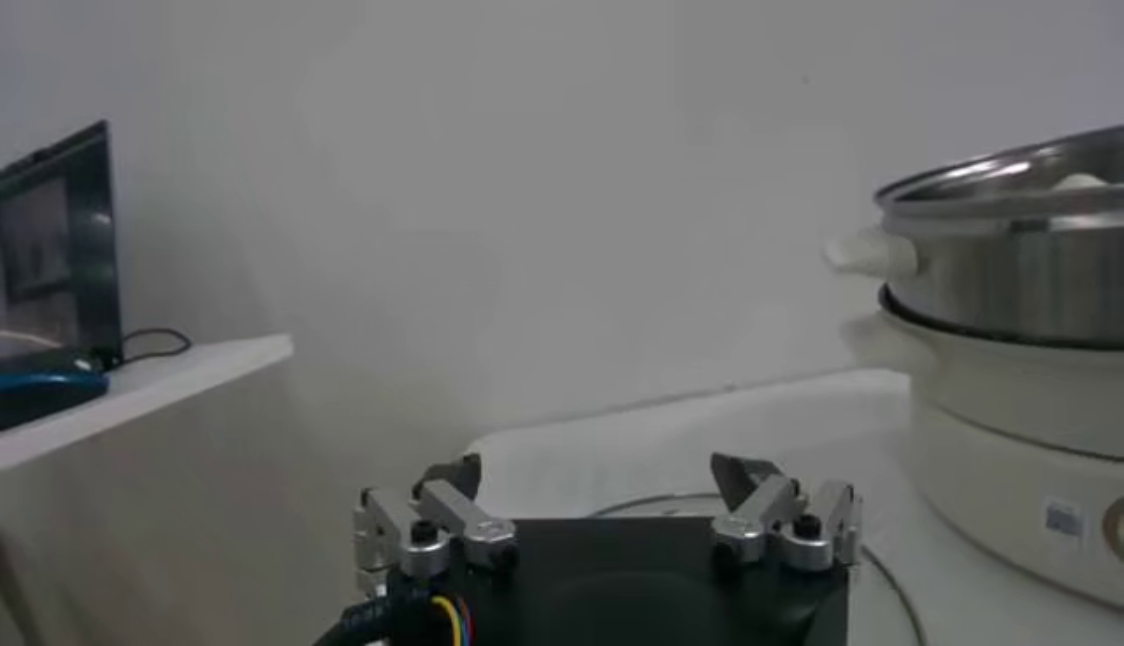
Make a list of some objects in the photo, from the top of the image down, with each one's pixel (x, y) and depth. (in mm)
- metal steamer pot: [1003, 274]; 281 mm
- white wall shelf: [137, 390]; 401 mm
- white electric cooker: [1019, 448]; 304 mm

